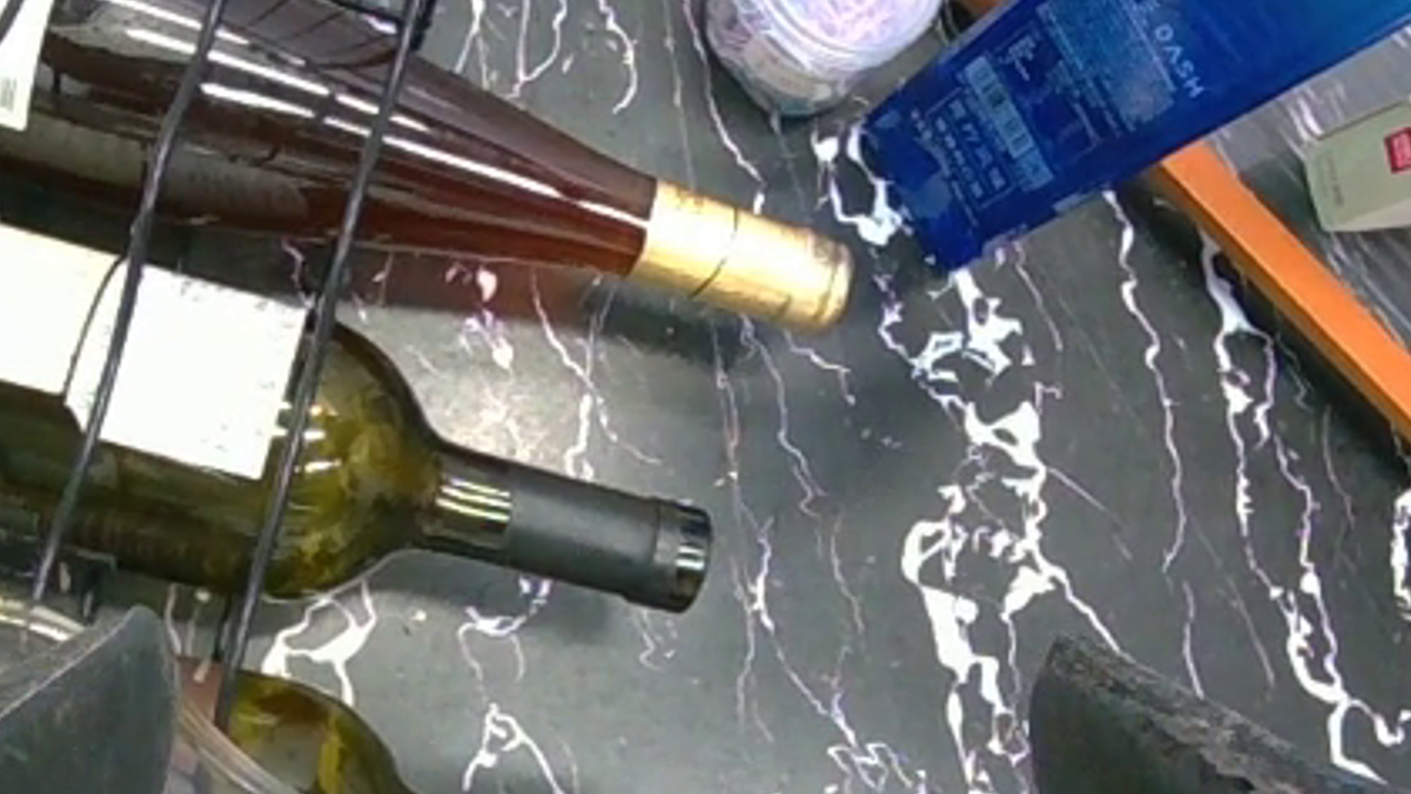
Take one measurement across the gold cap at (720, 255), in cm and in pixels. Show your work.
Real size ≈ 6.0 cm
Endpoints: (650, 232), (847, 298)
Apparent size = √((847 - 650)² + (298 - 232)²) = 208 px
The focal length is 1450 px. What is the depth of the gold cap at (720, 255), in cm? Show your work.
Distance = focal length × real size / apparent size = 1450 × 6.0 / 208 = 41.8 cm
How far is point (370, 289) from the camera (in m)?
0.430
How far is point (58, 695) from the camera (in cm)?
11.9
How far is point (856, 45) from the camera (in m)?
0.425
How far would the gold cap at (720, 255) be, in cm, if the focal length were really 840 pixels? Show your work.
Distance = focal length × real size / apparent size = 840 × 6.0 / 208 = 24.2 cm
